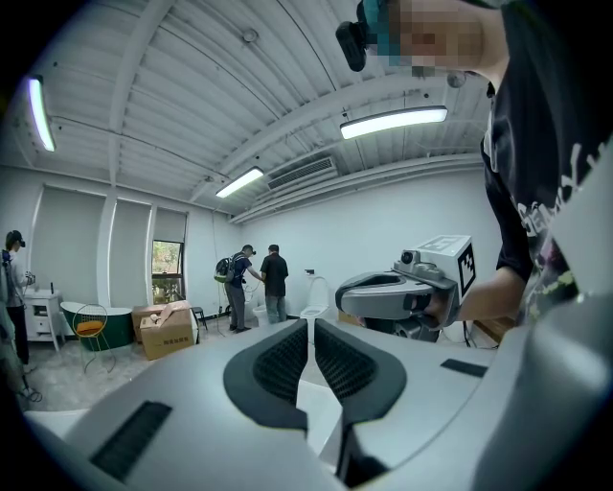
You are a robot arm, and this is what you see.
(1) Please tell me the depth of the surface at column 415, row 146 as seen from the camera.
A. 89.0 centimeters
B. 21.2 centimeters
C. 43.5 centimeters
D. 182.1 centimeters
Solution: D
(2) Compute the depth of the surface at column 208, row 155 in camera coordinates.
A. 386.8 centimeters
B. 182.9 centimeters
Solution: B
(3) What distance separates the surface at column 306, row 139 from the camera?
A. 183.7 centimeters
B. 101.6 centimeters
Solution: A
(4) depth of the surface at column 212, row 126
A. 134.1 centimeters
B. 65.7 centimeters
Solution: A
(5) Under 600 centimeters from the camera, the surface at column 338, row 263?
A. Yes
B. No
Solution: A
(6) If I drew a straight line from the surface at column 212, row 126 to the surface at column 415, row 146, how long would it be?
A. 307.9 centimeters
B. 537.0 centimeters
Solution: A
